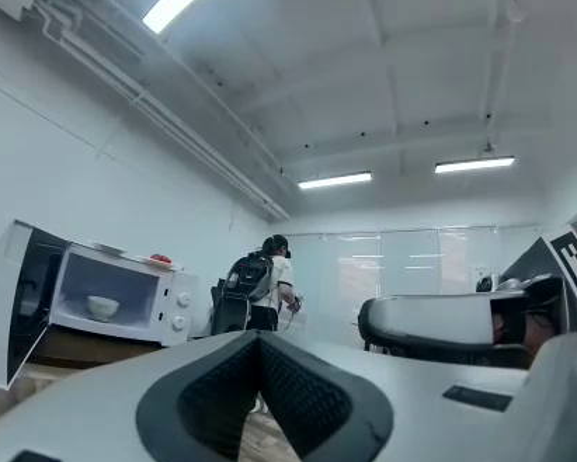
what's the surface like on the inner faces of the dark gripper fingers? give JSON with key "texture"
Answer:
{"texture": "small repeating bumps or grid"}
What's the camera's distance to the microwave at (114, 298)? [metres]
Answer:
0.51
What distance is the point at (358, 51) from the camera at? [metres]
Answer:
2.09
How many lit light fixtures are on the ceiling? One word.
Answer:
Three
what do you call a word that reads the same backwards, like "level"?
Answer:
a palindrome
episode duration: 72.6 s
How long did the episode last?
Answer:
The episode lasted 72.6 s.
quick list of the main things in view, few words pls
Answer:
microwave, bowl, person, backpack, ceiling lights
